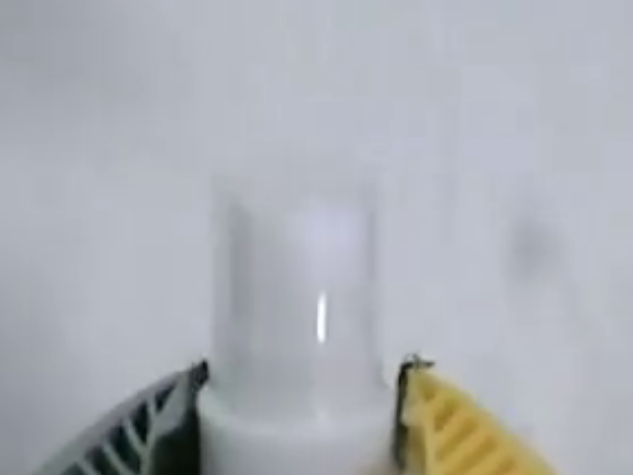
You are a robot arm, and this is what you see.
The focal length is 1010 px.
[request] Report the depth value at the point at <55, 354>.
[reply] 21.2 cm
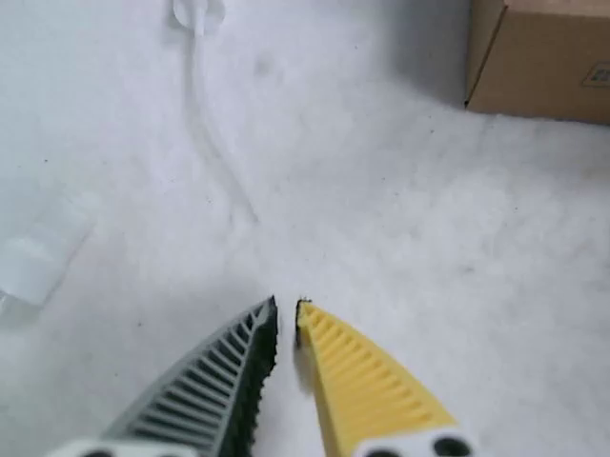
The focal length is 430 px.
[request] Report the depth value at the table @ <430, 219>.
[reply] 19.8 cm
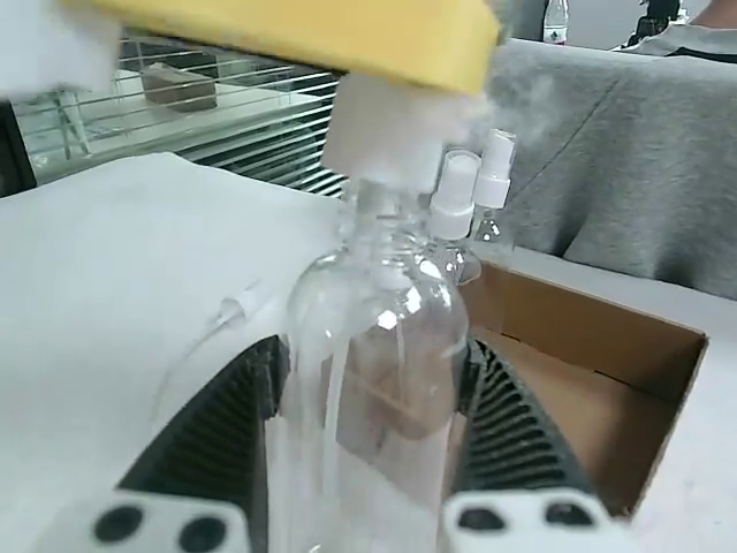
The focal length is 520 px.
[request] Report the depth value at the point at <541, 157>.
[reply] 43.4 cm
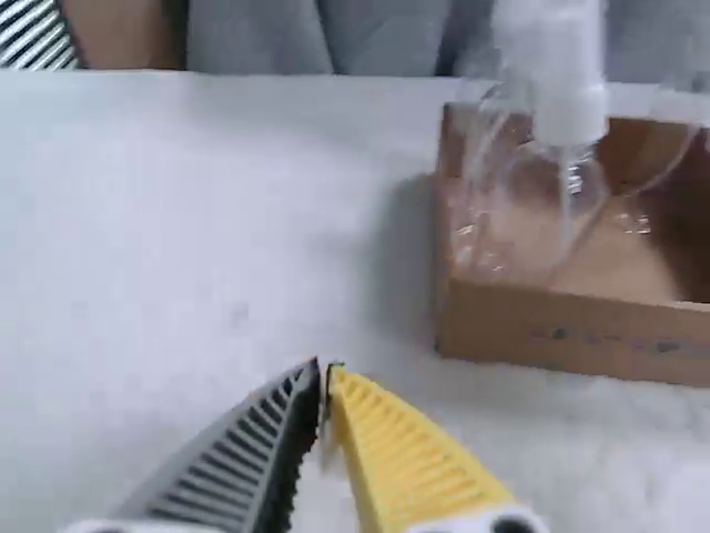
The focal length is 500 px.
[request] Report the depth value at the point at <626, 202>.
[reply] 31.9 cm
